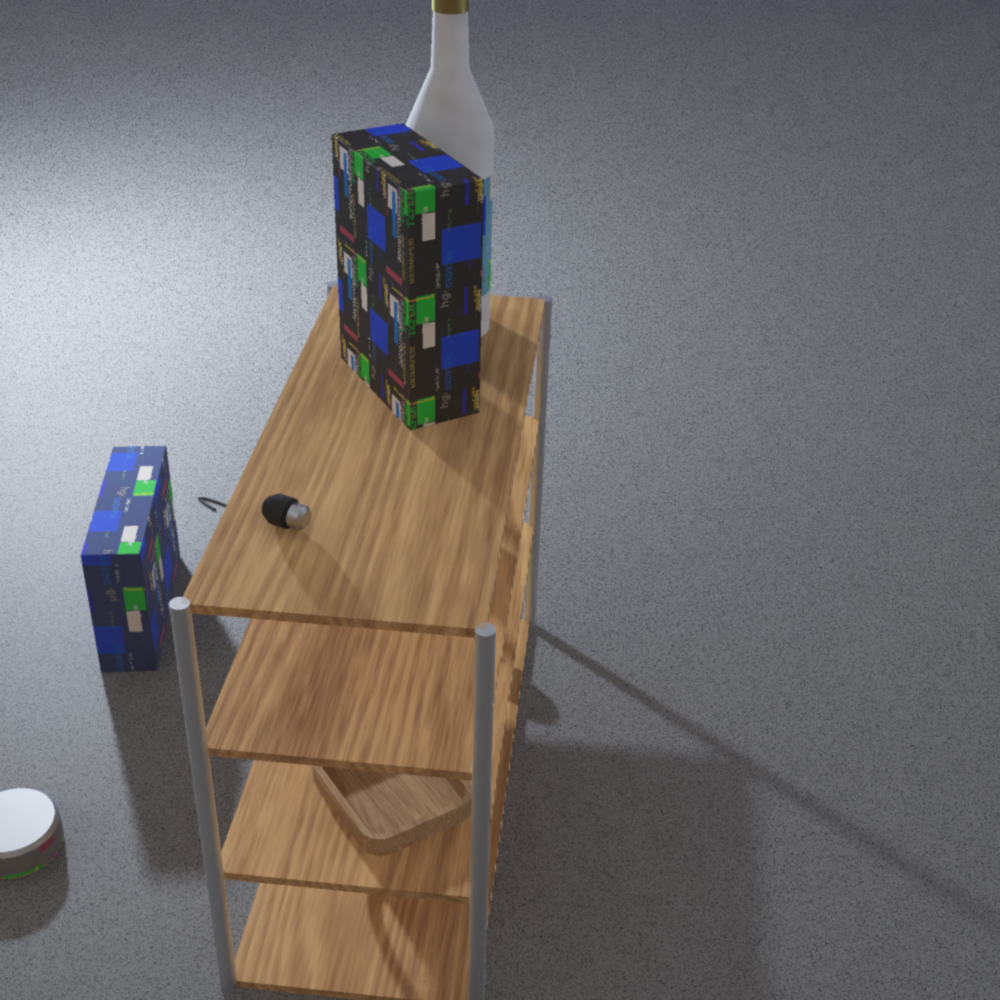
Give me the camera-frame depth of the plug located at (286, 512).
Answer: The camera is 1.00 m from the plug located at (286, 512).
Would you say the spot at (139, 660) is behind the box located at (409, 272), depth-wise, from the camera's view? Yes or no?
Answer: yes
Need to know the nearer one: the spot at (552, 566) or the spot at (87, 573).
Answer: It looks like the spot at (87, 573) is nearer.
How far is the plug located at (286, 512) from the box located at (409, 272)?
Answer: 0.21 m or so.
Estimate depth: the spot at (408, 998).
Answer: Looks like 1.14 m.
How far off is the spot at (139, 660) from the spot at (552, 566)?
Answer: Around 0.49 m, point to point.
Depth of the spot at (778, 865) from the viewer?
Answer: It's about 1.28 m away.
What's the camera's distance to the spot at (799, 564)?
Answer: Roughly 1.67 m.
